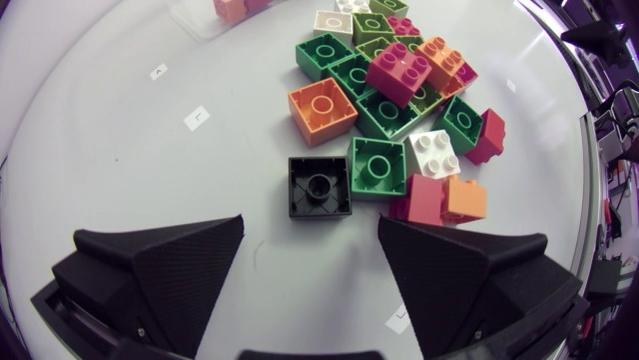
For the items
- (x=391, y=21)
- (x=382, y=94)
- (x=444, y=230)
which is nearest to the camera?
(x=444, y=230)

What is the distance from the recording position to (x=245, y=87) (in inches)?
6.39

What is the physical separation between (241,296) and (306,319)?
4.1 cm

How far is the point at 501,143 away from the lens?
0.392 ft

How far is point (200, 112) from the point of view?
0.154 metres

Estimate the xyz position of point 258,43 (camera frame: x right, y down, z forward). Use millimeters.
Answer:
(-47, -108, 180)

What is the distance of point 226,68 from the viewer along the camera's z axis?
0.170 metres

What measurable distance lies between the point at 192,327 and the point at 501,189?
0.222 m

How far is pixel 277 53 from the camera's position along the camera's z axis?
176 mm

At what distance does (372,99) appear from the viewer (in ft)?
0.460

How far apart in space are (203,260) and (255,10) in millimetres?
228

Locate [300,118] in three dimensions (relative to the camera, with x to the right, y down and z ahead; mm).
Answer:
(-6, -26, 133)

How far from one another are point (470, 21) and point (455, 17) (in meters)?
0.036

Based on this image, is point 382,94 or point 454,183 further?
point 382,94

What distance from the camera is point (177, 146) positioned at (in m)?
0.144

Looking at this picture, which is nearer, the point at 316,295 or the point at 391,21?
the point at 316,295

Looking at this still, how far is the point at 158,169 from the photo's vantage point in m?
0.138

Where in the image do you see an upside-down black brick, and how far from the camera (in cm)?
[319,187], 12.3 cm
